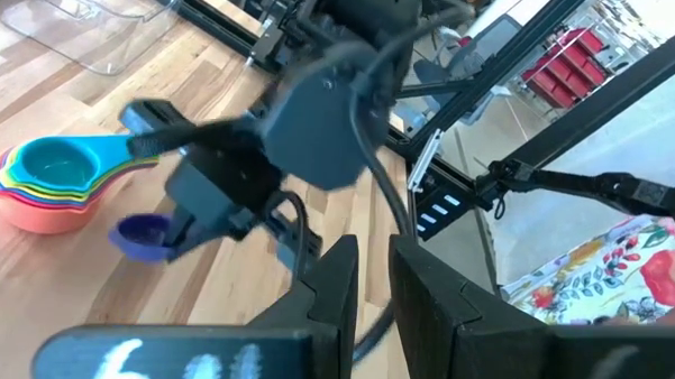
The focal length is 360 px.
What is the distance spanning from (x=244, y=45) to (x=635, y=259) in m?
1.997

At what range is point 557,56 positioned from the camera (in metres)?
4.735

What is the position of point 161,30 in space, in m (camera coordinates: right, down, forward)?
(-0.311, -0.280, 0.642)

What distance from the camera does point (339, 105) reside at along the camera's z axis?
0.609 ft

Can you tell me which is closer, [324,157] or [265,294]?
[324,157]

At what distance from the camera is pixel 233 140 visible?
0.249m

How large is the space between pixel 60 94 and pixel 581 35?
5.621 m

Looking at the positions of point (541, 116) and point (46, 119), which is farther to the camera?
point (541, 116)

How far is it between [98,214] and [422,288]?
0.423 metres

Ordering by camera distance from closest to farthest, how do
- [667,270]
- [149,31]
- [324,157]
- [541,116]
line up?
[324,157] < [149,31] < [667,270] < [541,116]

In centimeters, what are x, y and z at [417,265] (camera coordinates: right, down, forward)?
(1.8, 1.7, 8.3)

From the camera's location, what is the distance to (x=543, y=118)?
4.951m

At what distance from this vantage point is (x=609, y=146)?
2.395m

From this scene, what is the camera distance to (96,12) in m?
0.577

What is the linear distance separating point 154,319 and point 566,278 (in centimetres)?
222.1

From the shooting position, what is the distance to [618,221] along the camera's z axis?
1955 millimetres

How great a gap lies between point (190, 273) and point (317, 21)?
12.39 inches

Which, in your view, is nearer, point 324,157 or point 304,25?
point 324,157

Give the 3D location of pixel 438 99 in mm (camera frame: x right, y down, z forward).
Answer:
(234, -209, 835)

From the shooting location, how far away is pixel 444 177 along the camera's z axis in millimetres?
900

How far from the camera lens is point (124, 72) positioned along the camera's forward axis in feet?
1.765

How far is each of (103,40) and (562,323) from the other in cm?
222.7

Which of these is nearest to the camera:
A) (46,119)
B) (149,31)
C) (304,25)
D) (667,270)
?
(304,25)
